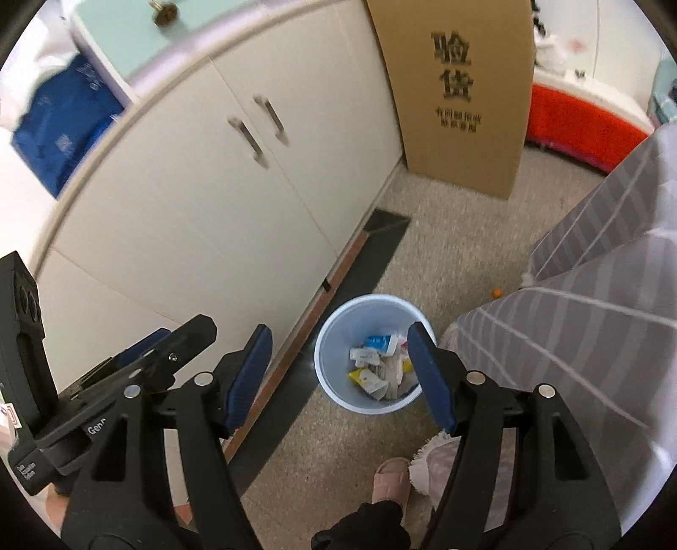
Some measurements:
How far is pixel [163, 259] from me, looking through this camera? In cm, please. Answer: 36.9 cm
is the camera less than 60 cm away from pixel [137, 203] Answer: Yep
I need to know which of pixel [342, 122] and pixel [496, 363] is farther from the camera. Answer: Pixel [342, 122]
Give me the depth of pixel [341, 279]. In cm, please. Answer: 89.8 cm
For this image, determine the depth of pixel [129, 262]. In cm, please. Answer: 31.5 cm
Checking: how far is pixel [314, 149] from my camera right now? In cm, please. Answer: 58.4 cm
